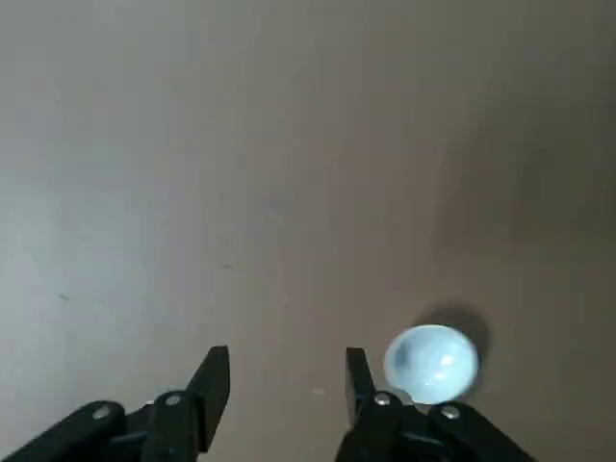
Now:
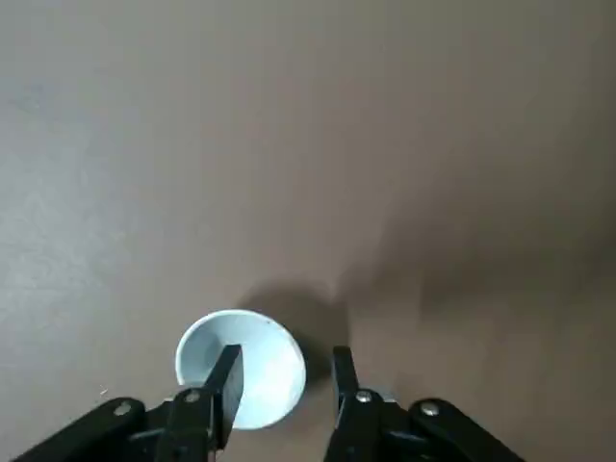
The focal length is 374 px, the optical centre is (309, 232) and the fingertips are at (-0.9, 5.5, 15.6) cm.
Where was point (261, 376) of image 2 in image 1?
[445, 367]
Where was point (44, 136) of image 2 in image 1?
[280, 225]
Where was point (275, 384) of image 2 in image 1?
[457, 370]
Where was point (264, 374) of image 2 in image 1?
[445, 367]
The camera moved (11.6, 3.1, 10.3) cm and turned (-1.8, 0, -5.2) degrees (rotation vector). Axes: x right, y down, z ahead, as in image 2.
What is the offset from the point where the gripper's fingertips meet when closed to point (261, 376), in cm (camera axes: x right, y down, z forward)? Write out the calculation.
In image 1: (445, 367)
Lens distortion: small
Without the rotation = (445, 367) rotated by (1.8, 0, 5.2) degrees = (431, 365)
Parallax in x = 431 - 261 = 170 px
Pixels from centre = 431 - 309 = 122 px
Depth = (focal length · move right - pixels from centre · move ahead) / parallax = (374 · 11.6 - 122 · 10.3) / 170 = (4338.4 - 1256.6) / 170 = 3081.8 / 170 = 18.1 cm
Right of the camera = (x - centre x) · depth / focal length = (261 - 309) · 18.1 / 374 = -2.3 cm
Down from the camera = (y - centre y) · depth / focal length = (376 - 232) · 18.1 / 374 = 7.0 cm
Offset = (right, down, depth) - fingertips = (-2.3, 7.0, 18.1) - (-0.9, 5.5, 15.6) = (-1.4, 1.5, 2.5) cm
Between the fingers? no
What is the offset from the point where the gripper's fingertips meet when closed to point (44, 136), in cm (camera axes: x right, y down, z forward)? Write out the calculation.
In image 1: (280, 225)
Lens distortion: small
Without the rotation = (280, 225) rotated by (1.8, 0, 5.2) degrees = (281, 211)
Parallax in x = 281 - 44 = 237 px
Pixels from centre = 281 - 309 = -28 px
Depth = (focal length · move right - pixels from centre · move ahead) / parallax = (374 · 11.6 - (-28) · 10.3) / 237 = (4338.4 - (-288.4)) / 237 = 4626.8 / 237 = 19.5 cm
Right of the camera ≈ -14.0 cm
Down from the camera ≈ -5.1 cm
Offset = (right, down, depth) - fingertips = (-14.0, -5.1, 19.5) - (-0.9, 5.5, 15.6) = (-13.1, -10.6, 3.9) cm
Between the fingers? no
